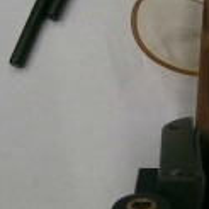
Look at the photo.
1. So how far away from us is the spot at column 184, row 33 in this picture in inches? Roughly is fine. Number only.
5
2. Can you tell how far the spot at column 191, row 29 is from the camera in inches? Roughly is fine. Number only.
5
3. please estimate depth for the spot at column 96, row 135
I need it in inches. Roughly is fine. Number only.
5
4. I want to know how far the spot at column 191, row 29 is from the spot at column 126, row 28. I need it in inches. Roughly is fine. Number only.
1
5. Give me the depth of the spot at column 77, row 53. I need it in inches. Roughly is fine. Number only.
5
